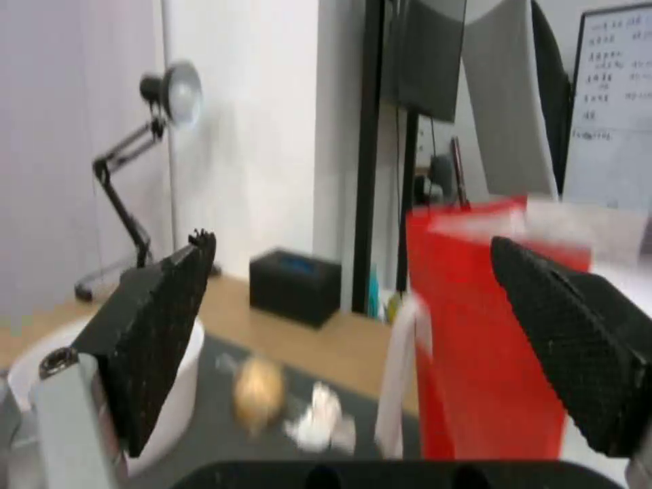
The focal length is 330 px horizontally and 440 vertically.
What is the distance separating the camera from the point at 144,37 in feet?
3.36

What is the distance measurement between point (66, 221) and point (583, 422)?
1528 mm

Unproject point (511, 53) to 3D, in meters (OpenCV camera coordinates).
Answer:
(0.771, -0.597, 1.376)

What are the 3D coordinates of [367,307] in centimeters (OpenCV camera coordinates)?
(13.1, 15.4, 106.9)

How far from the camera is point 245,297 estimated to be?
89.3 cm

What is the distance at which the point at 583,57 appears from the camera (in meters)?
2.03

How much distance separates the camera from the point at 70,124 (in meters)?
1.18

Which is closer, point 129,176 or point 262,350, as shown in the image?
point 262,350

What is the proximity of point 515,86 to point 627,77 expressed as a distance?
1.16m

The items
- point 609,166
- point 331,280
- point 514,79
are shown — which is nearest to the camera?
point 331,280

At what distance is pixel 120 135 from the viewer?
44.99 inches

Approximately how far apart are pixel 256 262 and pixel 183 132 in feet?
1.50

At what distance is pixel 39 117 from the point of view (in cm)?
110.9

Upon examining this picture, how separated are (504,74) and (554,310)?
5.411 ft

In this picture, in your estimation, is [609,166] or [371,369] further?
[609,166]

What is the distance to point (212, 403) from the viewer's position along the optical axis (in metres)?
0.54

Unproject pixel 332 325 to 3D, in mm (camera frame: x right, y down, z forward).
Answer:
(12, 148, 797)

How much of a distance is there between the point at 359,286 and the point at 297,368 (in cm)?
41.0

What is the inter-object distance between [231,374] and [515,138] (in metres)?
1.49

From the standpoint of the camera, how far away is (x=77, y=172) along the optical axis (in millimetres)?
1219

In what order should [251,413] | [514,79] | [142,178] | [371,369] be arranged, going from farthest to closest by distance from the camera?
[514,79] > [142,178] > [371,369] > [251,413]

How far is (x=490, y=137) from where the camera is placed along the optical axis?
5.635 feet
